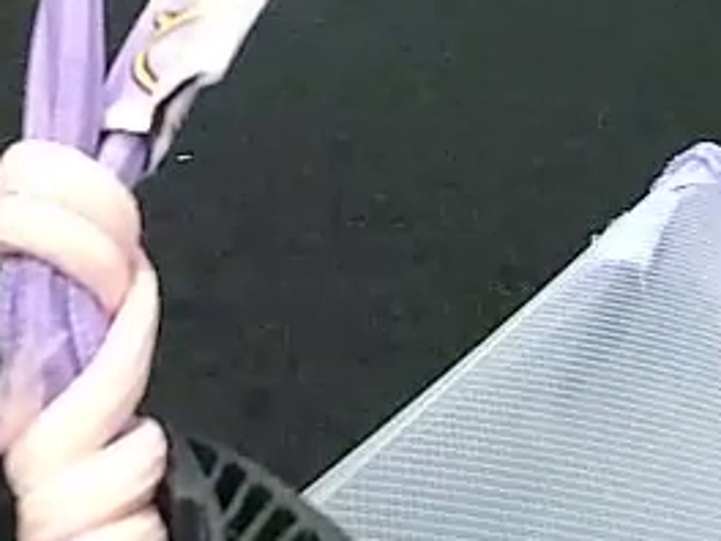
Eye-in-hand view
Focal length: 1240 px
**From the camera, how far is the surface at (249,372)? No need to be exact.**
about 26 cm

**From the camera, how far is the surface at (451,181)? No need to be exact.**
about 31 cm

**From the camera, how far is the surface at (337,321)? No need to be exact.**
about 27 cm

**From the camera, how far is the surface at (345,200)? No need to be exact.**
about 30 cm

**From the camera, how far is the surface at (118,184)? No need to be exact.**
about 12 cm

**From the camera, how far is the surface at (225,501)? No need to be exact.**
about 12 cm

